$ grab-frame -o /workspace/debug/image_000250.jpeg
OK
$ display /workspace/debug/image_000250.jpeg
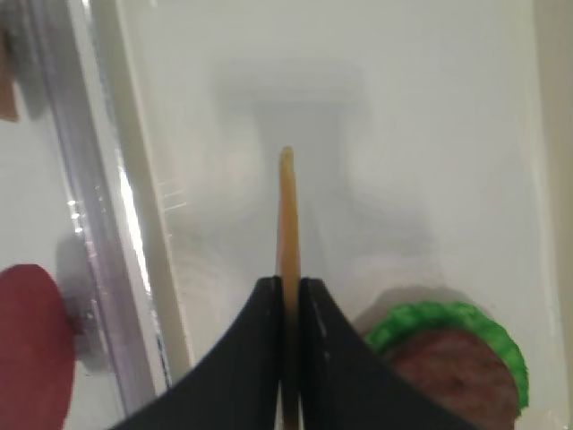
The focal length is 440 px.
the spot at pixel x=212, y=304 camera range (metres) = 0.245
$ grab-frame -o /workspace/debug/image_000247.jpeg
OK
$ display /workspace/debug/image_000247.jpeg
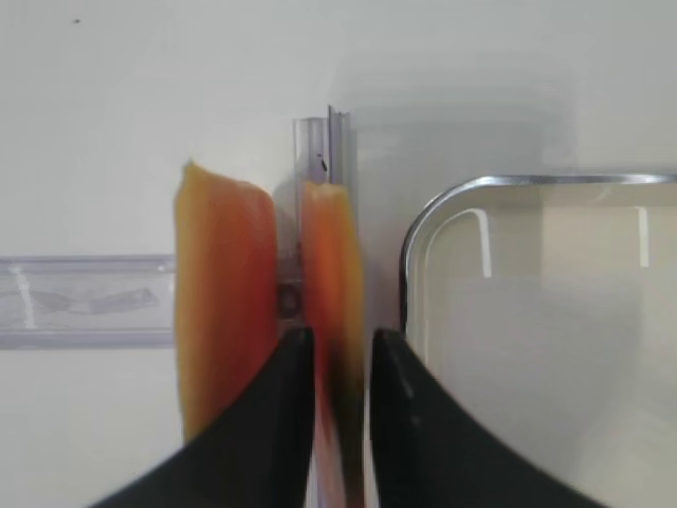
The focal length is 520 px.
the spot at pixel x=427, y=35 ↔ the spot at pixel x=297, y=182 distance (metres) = 0.069
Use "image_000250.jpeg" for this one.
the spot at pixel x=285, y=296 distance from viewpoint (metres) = 0.105
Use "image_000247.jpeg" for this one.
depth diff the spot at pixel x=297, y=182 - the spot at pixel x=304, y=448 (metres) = 0.090
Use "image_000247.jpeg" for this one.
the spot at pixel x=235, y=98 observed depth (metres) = 0.187
